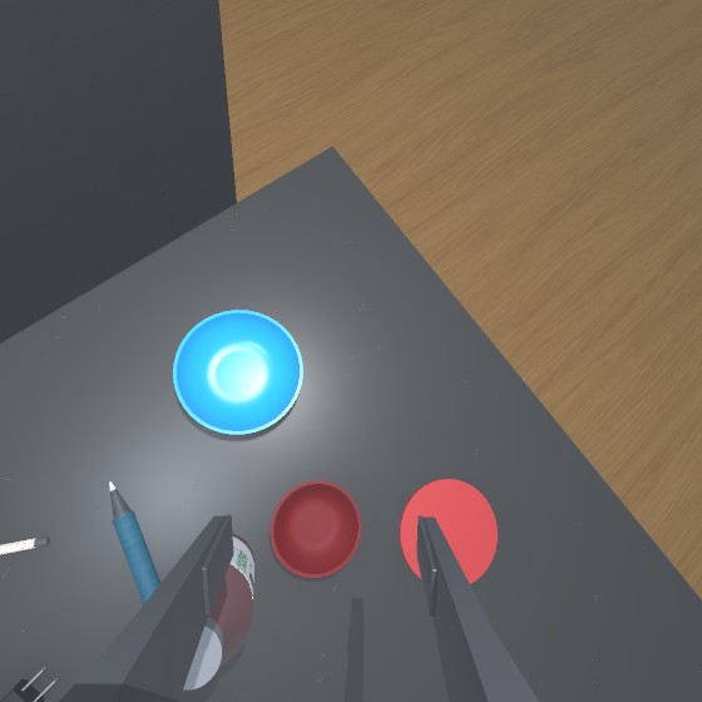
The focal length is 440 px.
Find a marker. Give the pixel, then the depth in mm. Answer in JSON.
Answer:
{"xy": [133, 545], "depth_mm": 370}

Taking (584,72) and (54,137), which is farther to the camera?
(584,72)

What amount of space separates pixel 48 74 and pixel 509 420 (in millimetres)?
616

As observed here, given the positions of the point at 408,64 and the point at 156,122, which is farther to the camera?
the point at 408,64

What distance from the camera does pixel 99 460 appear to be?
1.289 ft

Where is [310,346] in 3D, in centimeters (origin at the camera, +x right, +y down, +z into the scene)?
(-4.2, -0.4, 45.3)

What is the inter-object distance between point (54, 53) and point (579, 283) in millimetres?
1479

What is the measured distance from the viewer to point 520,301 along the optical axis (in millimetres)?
1416

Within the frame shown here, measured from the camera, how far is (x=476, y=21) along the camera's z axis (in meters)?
1.626

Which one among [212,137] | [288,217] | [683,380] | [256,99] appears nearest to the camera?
[288,217]

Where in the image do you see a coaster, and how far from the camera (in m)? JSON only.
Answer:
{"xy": [458, 523], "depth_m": 0.441}

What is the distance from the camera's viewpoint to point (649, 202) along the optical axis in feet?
5.289

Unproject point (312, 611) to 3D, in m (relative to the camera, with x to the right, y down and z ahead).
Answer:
(-0.035, 0.236, 0.402)

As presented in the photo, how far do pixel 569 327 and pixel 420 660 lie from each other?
4.131 feet

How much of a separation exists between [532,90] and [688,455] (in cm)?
136.5

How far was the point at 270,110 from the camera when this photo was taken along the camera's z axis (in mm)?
1377

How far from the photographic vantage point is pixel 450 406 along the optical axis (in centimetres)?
47.0

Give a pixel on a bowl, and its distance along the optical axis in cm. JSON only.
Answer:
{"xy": [316, 529], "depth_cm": 41.4}

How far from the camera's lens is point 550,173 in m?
1.548

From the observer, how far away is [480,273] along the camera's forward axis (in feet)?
4.616
